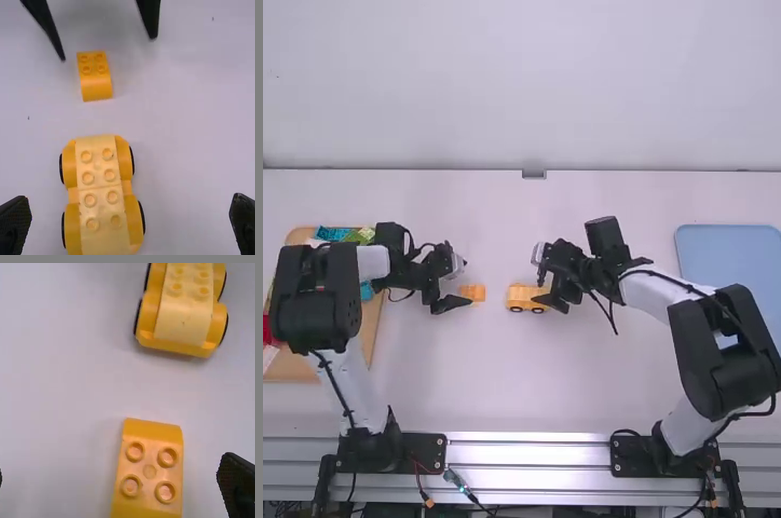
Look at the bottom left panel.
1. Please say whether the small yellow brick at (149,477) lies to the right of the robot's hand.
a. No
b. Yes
b. Yes
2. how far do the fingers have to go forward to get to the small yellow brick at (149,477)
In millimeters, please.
6mm.
